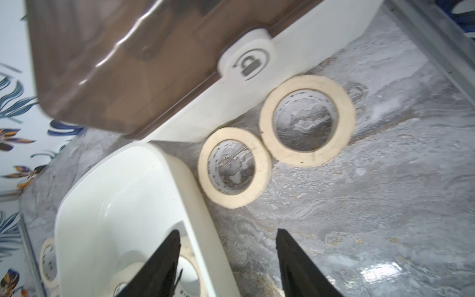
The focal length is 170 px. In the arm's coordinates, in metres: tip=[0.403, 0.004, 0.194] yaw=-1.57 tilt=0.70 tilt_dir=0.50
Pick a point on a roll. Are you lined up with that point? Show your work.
Roll: pixel (312, 83)
Spot straight below the gripper: (274, 196)
Offset right in the image ~ 0.059 m
Offset up in the image ~ 0.145 m
Image right, in the arm's axes = (cos(yaw), sin(yaw)) = (cos(-1.57), sin(-1.57)) = (0.001, -1.000)
Image up, in the arm's axes = (-sin(yaw), cos(yaw)) = (1.000, 0.001)
Move = offset right * image right + offset up * image up = 0.059 * (0.001, -1.000) + 0.145 * (1.000, 0.001) = (0.145, -0.059) m
Target = tip + move = (0.403, 0.004) + (0.145, -0.059) = (0.548, -0.055) m
Distance to move = sqrt(0.145**2 + (-0.059)**2) = 0.157 m
Lined up (within 0.02 m)? 0.157 >= 0.02, so no
